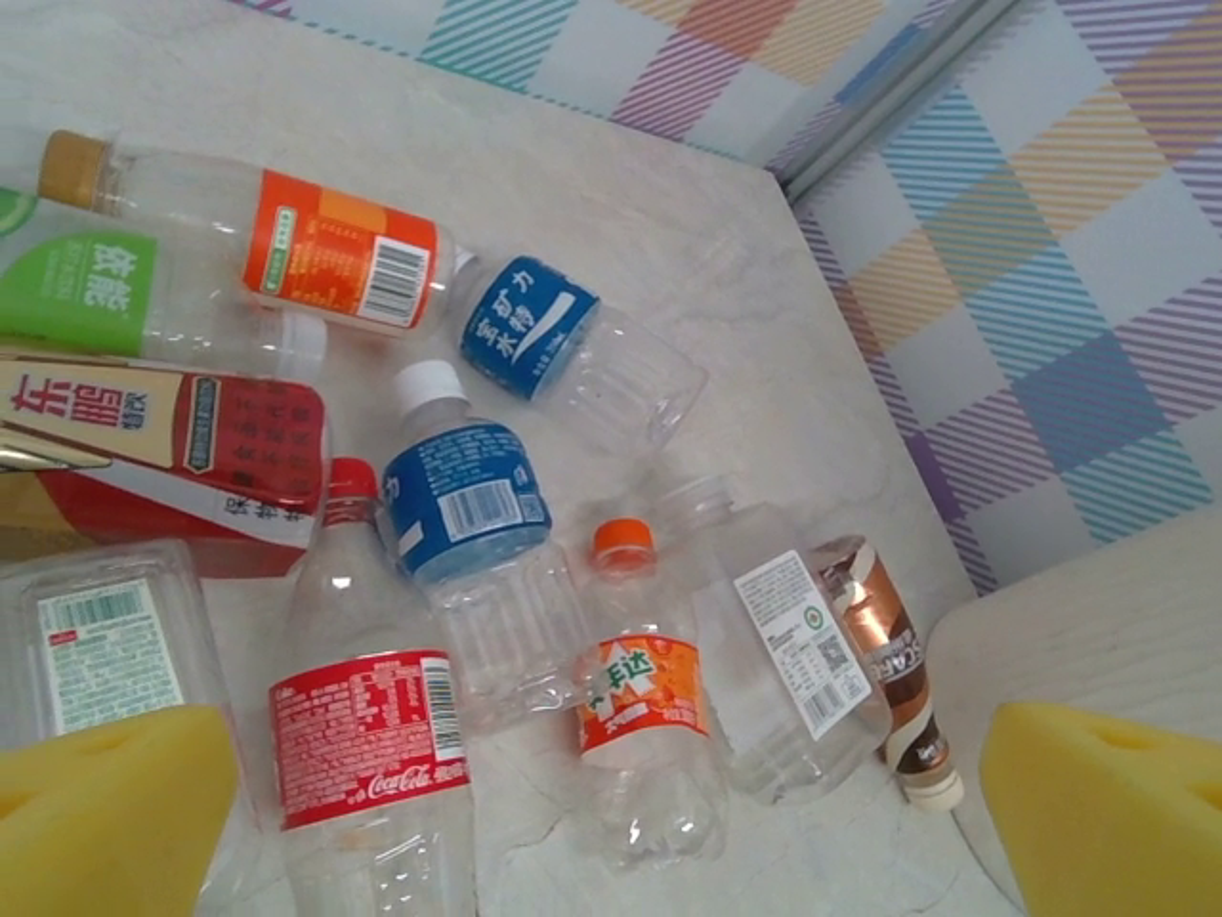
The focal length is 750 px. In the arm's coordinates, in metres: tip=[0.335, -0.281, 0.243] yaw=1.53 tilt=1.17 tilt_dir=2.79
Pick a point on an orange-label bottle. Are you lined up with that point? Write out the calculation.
Orange-label bottle: at (646, 686)
Where the gripper would land, going straight down: (205, 893)
Gap right in the picture ≈ 0.138 m
Gap up in the picture ≈ 0.078 m
Picture right, in the arm's axes = (cos(yaw), sin(yaw)) = (cos(1.53), sin(1.53)) = (0.041, 0.999)
Picture up, in the arm's axes = (-sin(yaw), cos(yaw)) = (-0.999, 0.041)
Move = gap right × picture right + gap up × picture up = 0.138 × (0.041, 0.999) + 0.078 × (-0.999, 0.041) = (-0.072, 0.141) m
Goal = tip + move = (0.335, -0.281) + (-0.072, 0.141) = (0.263, -0.140) m
Distance to move = √((-0.072)² + 0.141²) = 0.158 m
Lined up (within 0.02 m)? 0.158 ≥ 0.02, so no
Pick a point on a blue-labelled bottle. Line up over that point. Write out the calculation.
Blue-labelled bottle: at (464, 501)
Where the gripper would land, going straight down: (205, 893)
Gap right in the picture ≈ 0.045 m
Gap up in the picture ≈ 0.131 m
Picture right, in the arm's axes = (cos(yaw), sin(yaw)) = (cos(1.53), sin(1.53)) = (0.041, 0.999)
Picture up, in the arm's axes = (-sin(yaw), cos(yaw)) = (-0.999, 0.041)
Move = gap right × picture right + gap up × picture up = 0.045 × (0.041, 0.999) + 0.131 × (-0.999, 0.041) = (-0.129, 0.050) m
Goal = tip + move = (0.335, -0.281) + (-0.129, 0.050) = (0.206, -0.231) m
Distance to move = √((-0.129)² + 0.050²) = 0.138 m
Already lined up (within 0.02 m)? 0.138 ≥ 0.02, so no
